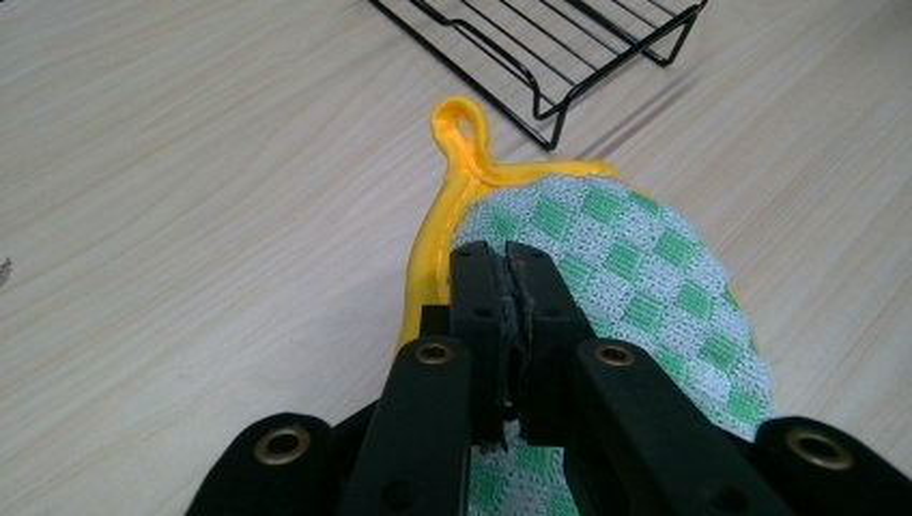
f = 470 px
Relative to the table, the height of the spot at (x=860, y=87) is 0.000 m.
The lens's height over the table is 0.217 m.
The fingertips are 0.111 m off the table.
